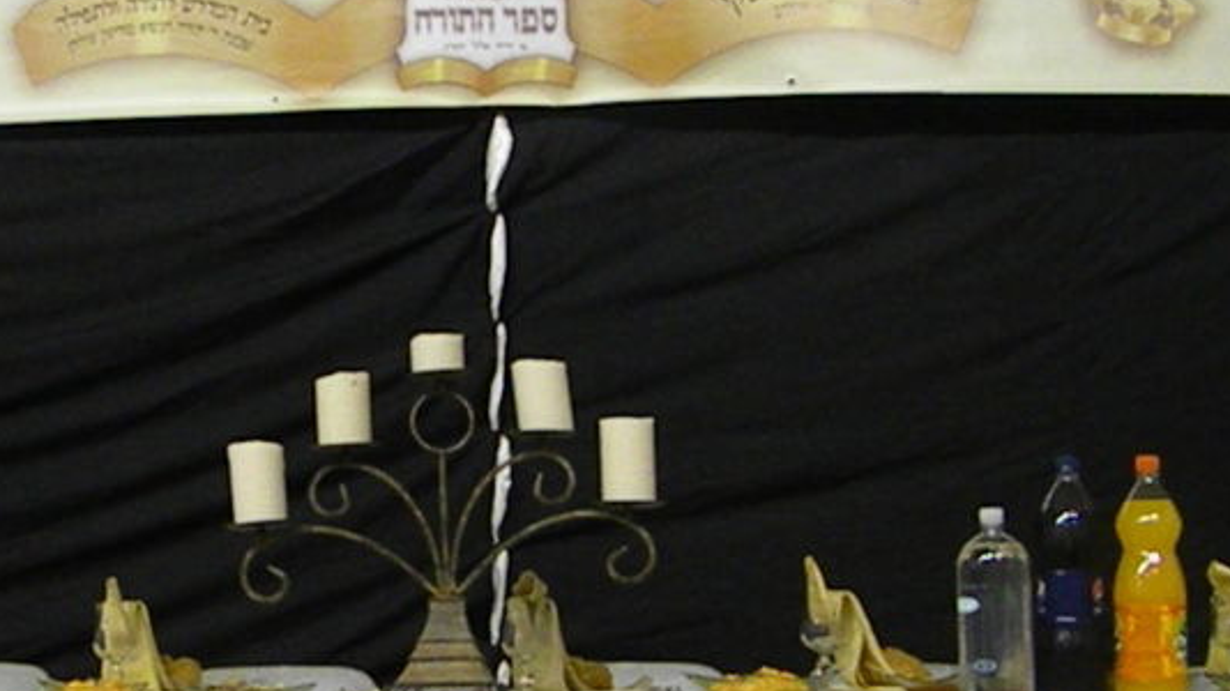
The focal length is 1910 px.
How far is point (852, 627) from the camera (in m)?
2.66
